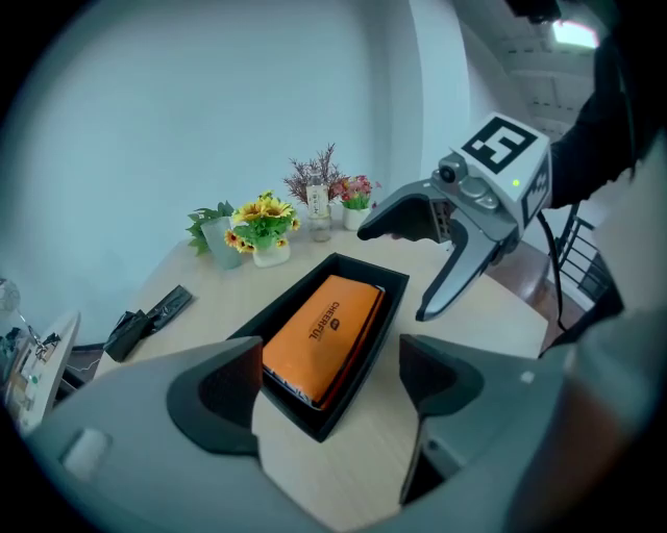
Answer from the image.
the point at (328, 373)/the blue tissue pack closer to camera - no blue tissue pack in this image
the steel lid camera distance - not in the image
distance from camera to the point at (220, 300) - 32 centimeters
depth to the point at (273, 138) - 64 centimeters
